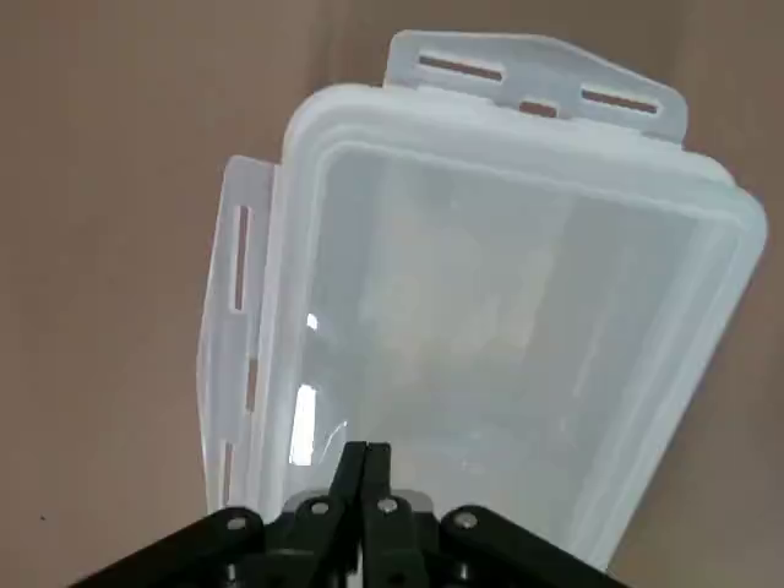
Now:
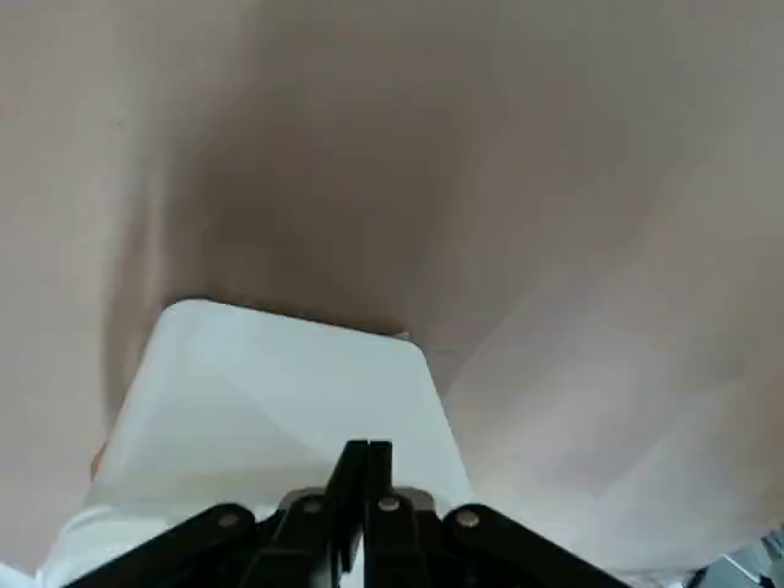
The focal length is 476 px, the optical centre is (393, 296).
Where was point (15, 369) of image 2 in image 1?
[229, 218]
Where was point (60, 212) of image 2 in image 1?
[275, 34]
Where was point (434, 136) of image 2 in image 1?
out of view
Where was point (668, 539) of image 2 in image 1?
out of view
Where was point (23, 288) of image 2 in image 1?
[243, 120]
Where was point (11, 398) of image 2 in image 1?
[223, 256]
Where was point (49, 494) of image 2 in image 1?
[242, 395]
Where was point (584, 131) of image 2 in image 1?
out of view
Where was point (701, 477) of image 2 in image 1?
out of view
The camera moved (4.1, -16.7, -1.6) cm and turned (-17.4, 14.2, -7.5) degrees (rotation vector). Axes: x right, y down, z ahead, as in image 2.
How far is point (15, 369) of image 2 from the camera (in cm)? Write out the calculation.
Match in image 1: (229, 218)
Lens distortion: small
With the camera's turn undone = (229, 218) rotated by (17.4, -14.2, 7.5) degrees = (76, -4)
Parallax in y = -4 - 369 = -373 px
Pixels from centre = -4 - 296 = -300 px
Depth = (focal length · move down - pixels from centre · move ahead) / parallax = (476 · (-16.7) - (-300) · (-1.6)) / (-373) = (-7949.2 - 480) / (-373) = -8429.2 / (-373) = 22.6 cm
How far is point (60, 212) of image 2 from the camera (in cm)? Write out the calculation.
Match in image 1: (275, 34)
Lens distortion: small
With the camera's turn undone = (275, 34) rotated by (17.4, -14.2, 7.5) degrees = (144, -280)
Parallax in y = -280 - 212 = -492 px
Pixels from centre = -280 - 296 = -576 px
Depth = (focal length · move down - pixels from centre · move ahead) / parallax = (476 · (-16.7) - (-576) · (-1.6)) / (-492) = (-7949.2 - 921.6) / (-492) = -8870.8 / (-492) = 18.0 cm
